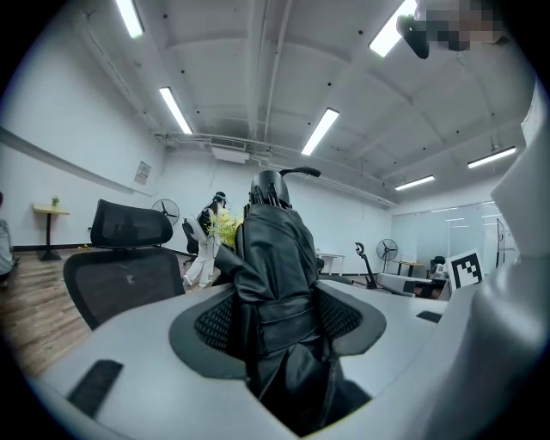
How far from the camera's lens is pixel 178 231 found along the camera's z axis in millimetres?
2885

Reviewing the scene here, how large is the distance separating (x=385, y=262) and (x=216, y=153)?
242.12 inches

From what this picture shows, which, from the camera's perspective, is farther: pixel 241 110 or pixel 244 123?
pixel 244 123

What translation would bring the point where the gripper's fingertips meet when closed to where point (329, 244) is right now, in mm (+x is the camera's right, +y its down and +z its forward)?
(1549, 657, 3466)

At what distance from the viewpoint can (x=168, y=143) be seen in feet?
9.077

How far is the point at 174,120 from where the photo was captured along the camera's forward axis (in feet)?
6.947

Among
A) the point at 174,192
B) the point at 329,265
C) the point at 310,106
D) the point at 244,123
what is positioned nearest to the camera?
the point at 310,106

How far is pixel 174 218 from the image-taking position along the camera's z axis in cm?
276.9

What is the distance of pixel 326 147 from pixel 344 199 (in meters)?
1.709

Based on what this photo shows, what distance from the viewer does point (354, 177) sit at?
3.919m

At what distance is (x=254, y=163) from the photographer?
3458 mm

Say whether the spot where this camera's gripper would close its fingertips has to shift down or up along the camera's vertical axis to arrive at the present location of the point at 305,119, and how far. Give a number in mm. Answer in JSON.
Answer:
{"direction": "up", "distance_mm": 2200}

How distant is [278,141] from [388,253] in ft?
16.391

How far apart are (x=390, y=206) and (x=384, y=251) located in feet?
6.268

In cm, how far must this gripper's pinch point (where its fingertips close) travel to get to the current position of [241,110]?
315.6

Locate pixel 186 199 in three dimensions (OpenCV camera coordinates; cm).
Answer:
(-231.1, -52.7, 300.0)

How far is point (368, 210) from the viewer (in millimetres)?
4033

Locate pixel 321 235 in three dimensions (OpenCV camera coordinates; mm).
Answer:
(1308, 428, 3565)

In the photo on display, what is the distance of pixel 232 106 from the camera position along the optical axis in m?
2.038

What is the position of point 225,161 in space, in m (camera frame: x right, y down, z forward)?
(-1.385, -1.609, 3.308)

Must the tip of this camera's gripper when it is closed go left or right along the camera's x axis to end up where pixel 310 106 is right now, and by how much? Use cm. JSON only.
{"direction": "right", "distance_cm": 66.7}

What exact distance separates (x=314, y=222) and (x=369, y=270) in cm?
226.2

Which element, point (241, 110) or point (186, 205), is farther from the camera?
point (186, 205)

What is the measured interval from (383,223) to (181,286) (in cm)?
583.3

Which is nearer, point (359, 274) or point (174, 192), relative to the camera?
point (174, 192)

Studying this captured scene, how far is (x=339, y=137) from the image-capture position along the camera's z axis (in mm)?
2707

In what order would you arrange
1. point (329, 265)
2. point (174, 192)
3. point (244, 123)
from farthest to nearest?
point (329, 265)
point (174, 192)
point (244, 123)
